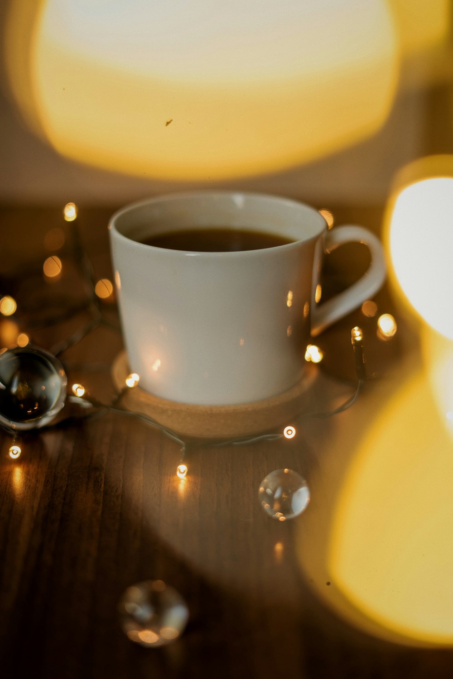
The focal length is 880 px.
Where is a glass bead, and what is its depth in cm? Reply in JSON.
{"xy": [153, 613], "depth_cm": 27.1}
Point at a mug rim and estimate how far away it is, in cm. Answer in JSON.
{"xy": [216, 195], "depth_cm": 40.7}
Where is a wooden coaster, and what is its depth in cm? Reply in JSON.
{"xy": [216, 414], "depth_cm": 35.9}
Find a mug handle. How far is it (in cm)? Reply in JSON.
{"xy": [357, 287], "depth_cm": 38.9}
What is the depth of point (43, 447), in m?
0.34
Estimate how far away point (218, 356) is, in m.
0.35
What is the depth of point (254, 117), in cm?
49.6
